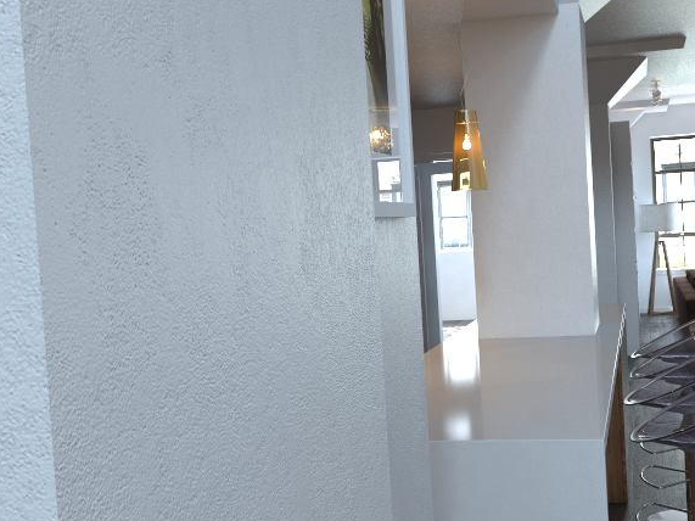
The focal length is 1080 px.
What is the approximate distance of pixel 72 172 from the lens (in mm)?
485

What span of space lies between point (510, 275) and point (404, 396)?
4078mm

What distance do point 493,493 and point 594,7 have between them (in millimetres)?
3668

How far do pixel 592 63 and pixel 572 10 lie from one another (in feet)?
15.9

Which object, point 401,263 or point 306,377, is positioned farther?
point 401,263

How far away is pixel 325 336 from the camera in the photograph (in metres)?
0.85

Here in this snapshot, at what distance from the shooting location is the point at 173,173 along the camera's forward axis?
0.59 meters

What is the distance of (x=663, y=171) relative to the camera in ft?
52.4

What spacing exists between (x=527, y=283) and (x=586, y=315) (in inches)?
13.4

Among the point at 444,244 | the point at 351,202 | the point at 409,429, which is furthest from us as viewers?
the point at 444,244

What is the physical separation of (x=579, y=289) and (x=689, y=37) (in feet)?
16.2

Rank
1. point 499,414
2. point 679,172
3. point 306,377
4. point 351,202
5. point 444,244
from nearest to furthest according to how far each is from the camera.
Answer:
point 306,377 < point 351,202 < point 499,414 < point 679,172 < point 444,244

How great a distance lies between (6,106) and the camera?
1.49 feet

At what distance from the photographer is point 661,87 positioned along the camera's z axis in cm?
1325

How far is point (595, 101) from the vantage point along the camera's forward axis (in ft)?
34.3

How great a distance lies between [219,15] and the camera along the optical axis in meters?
0.67

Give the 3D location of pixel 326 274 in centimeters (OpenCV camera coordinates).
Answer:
(-2, 1, 87)

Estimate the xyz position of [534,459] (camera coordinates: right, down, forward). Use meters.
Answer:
(0.52, 0.55, 2.97)

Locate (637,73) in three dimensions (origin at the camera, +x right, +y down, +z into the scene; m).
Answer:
(2.80, -1.80, 10.44)

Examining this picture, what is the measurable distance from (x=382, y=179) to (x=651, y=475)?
16.4 ft

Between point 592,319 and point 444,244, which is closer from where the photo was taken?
point 592,319

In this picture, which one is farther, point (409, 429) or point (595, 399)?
point (595, 399)

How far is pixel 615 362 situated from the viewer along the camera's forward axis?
4.44 m
